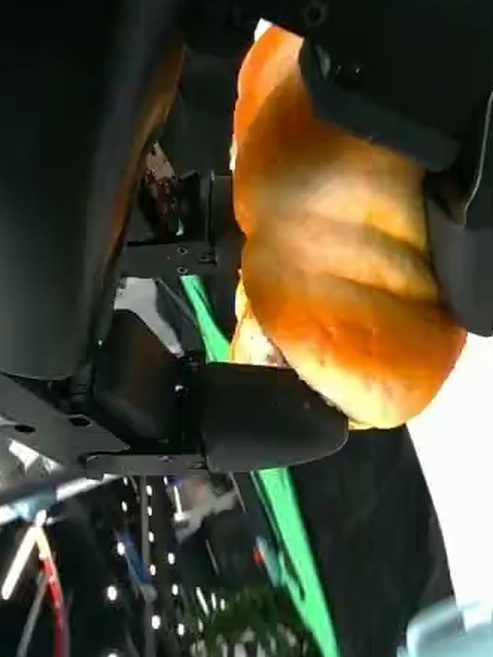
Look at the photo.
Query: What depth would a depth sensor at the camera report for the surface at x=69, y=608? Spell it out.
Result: four thousand nine hundred seventy-seven millimetres
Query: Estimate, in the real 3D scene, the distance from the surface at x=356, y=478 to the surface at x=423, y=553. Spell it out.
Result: one hundred sixty millimetres
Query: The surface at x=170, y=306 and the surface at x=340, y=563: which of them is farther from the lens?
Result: the surface at x=170, y=306
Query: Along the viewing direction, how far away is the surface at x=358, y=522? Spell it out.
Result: eight hundred thirty-nine millimetres
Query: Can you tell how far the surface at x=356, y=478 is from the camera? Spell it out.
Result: eight hundred thirty millimetres
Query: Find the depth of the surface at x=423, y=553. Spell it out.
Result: eight hundred forty-nine millimetres
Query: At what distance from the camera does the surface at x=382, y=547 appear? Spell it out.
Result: eight hundred forty-six millimetres
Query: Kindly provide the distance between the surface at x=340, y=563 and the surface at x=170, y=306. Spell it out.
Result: five hundred sixty-one millimetres
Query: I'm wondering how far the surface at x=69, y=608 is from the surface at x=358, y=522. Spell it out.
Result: five thousand twenty-four millimetres
